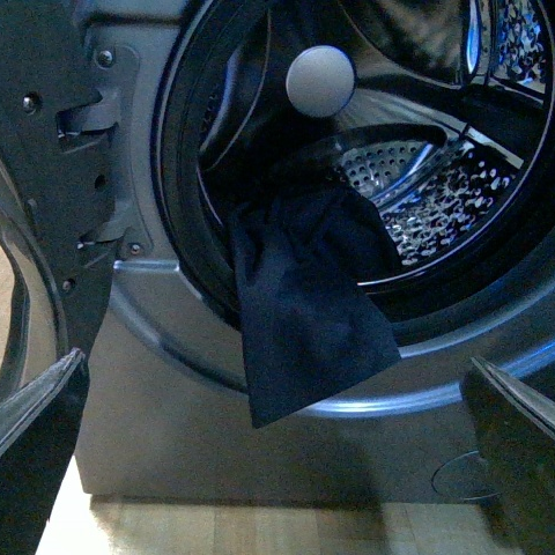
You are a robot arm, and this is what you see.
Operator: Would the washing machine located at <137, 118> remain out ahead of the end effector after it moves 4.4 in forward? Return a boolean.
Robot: true
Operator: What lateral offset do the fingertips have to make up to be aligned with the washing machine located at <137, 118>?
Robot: For the washing machine located at <137, 118>: 2.9 in left.
